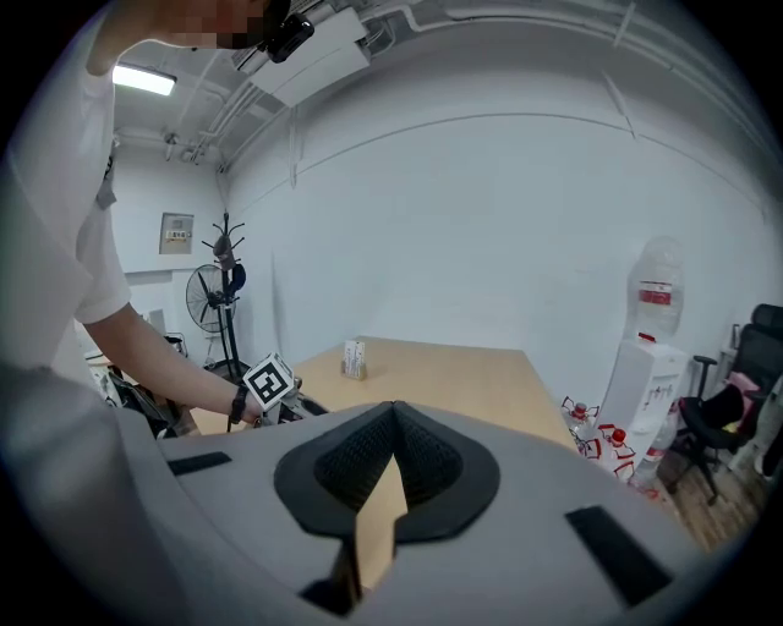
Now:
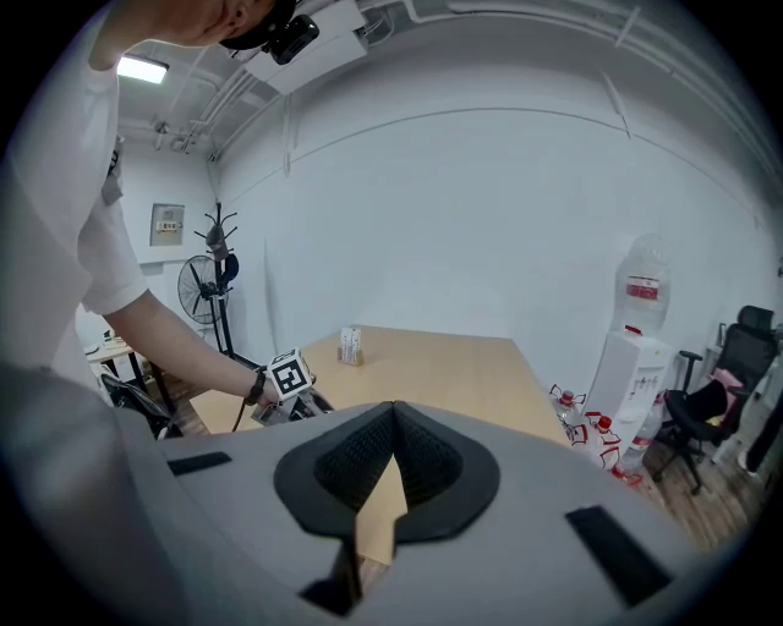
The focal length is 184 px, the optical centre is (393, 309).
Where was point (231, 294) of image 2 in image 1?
[238, 303]
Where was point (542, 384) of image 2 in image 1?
[553, 397]
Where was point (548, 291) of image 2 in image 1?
[559, 300]
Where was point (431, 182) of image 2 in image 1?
[436, 191]
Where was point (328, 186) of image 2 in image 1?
[333, 197]
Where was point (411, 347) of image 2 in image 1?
[417, 361]
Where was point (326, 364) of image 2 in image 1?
[329, 378]
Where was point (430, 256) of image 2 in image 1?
[436, 266]
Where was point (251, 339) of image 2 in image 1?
[257, 348]
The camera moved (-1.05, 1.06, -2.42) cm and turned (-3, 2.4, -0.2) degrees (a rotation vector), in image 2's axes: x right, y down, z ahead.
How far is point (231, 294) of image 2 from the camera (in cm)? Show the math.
Match in image 1: (238, 303)
Lens distortion: too large to triangulate
Depth by eye ≈ 195.6 cm
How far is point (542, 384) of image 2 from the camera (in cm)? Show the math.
Match in image 1: (553, 397)
Lens distortion: too large to triangulate
Depth by eye ≈ 88.8 cm
